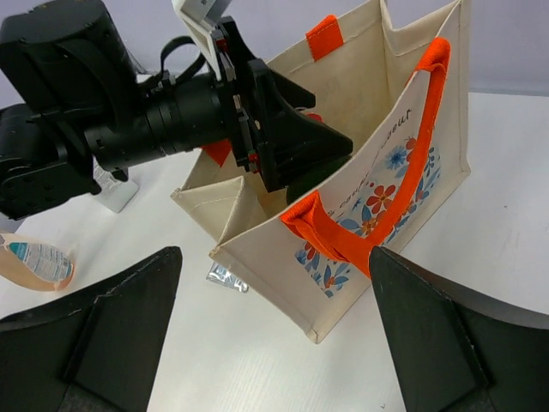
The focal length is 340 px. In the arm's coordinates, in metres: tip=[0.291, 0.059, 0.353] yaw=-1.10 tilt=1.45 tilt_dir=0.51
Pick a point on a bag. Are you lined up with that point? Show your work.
Bag: pixel (368, 215)
Where the gripper would land if lowered straight down: (355, 364)
Offset right in the picture ≈ 0.045 m
Offset up in the picture ≈ 0.120 m
Picture right, in the arm's axes = (cos(yaw), sin(yaw)) = (cos(-1.10), sin(-1.10)) = (0.454, -0.891)
Picture up, in the arm's axes = (-sin(yaw), cos(yaw)) = (0.891, 0.454)
Move = offset right × picture right + offset up × picture up = 0.045 × (0.454, -0.891) + 0.120 × (0.891, 0.454) = (0.127, 0.014) m
New position = tip + move = (0.291, 0.059) + (0.127, 0.014) = (0.418, 0.073) m
Length of the move = √(0.127² + 0.014²) = 0.128 m
Lined up (within 0.02 m)? 0.128 ≥ 0.02, so no
